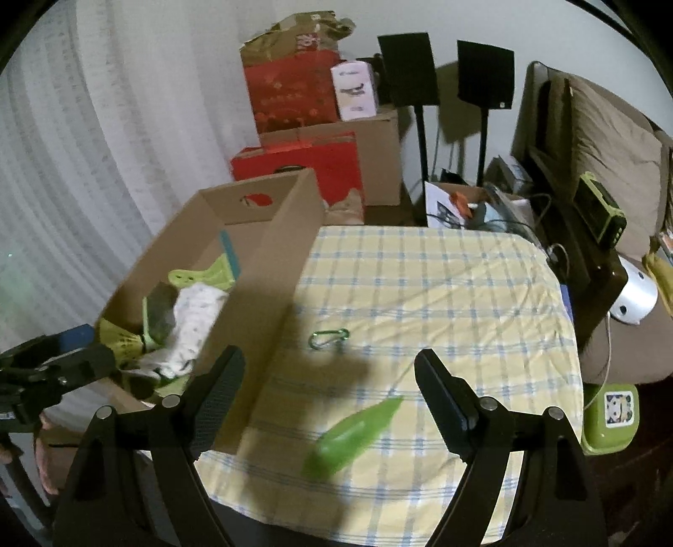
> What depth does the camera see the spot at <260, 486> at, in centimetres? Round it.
roughly 17 cm
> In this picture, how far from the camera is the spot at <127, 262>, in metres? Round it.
roughly 0.42 m
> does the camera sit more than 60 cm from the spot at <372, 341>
no
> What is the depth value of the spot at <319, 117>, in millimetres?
roughly 569 mm
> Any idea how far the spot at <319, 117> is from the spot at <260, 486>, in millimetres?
roughly 721 mm
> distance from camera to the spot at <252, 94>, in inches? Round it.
roughly 21 in
